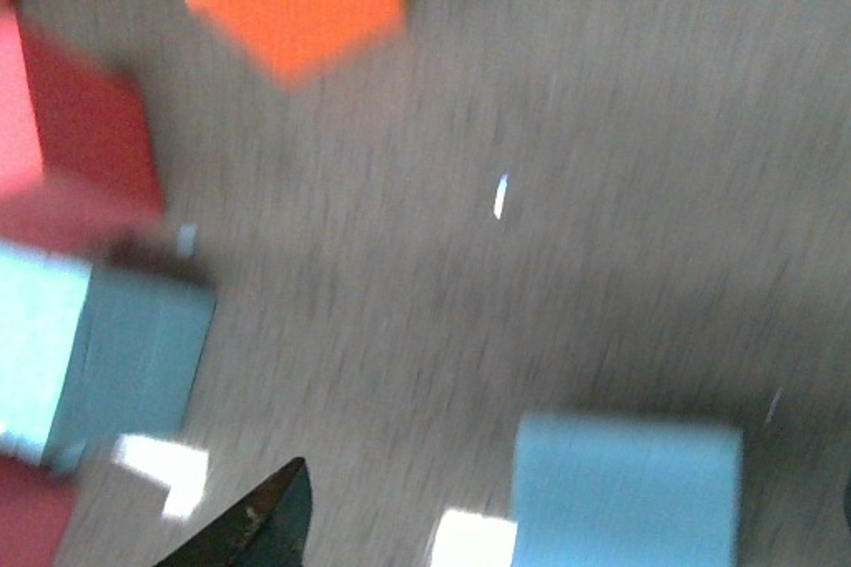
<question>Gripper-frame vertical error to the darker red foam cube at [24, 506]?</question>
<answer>Down: 4.2 in.</answer>
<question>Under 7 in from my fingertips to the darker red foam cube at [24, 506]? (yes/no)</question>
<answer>No.</answer>
